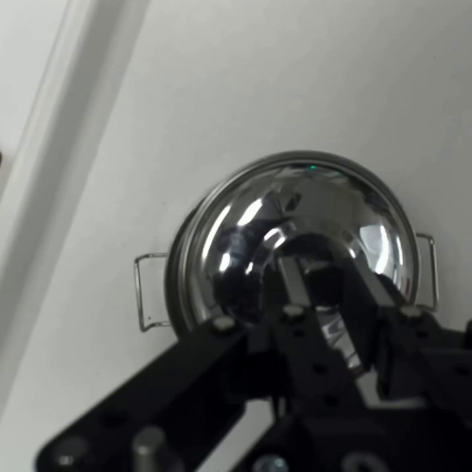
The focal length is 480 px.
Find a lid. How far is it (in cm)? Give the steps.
Pixel: (303, 205)
Edge pixels: (170, 251), (406, 219)
Apparent size = sqrt((406 - 170)^2 + (251 - 219)^2) = 238 px
True size: about 9.5 cm
Depth = focal length * true size / apparent size = 480 * 9.5 / 238 = 19.2 cm
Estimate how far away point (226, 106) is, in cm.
23.7
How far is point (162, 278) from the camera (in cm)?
24.4
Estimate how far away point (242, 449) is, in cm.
24.9
